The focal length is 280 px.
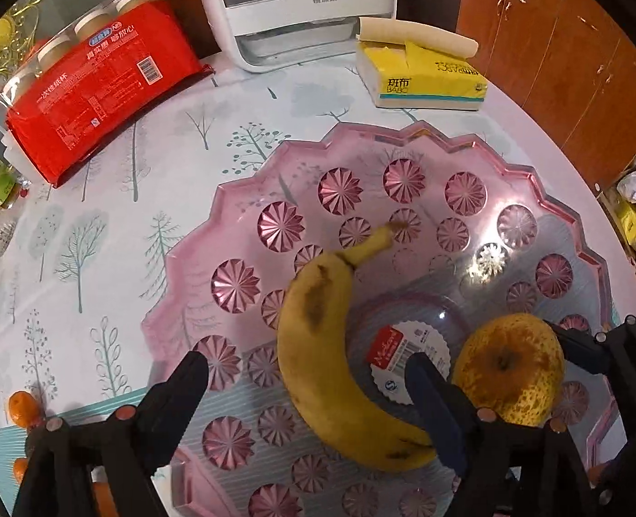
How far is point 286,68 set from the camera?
0.326 m

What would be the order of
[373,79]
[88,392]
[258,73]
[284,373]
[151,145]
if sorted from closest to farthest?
1. [284,373]
2. [88,392]
3. [373,79]
4. [151,145]
5. [258,73]

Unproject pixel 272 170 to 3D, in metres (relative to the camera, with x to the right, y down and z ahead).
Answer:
(-0.025, -0.050, 0.152)

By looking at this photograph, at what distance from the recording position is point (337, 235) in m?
0.175

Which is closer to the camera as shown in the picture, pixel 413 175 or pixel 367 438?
pixel 367 438

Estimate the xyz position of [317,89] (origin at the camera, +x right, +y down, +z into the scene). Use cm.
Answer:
(0.2, -20.4, 29.4)

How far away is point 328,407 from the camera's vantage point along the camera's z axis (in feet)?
0.400

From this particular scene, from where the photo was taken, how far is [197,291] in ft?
0.431

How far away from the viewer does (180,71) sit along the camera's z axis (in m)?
0.299

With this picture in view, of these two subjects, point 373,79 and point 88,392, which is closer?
point 88,392

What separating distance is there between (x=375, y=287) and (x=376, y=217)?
4.6cm

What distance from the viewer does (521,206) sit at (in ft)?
0.494

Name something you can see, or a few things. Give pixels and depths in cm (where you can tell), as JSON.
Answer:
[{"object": "white machine", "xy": [300, 13]}, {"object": "small orange", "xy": [23, 408]}, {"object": "yellow tissue pack", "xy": [428, 79], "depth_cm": 23.3}, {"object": "banana", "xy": [328, 360], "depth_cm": 13.0}]

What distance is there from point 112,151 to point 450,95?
16.92 inches

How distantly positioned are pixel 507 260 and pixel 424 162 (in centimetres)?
8.7

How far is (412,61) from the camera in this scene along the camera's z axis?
22.7 cm

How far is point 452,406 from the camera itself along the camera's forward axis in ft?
0.243

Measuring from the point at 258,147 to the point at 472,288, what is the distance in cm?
22.4
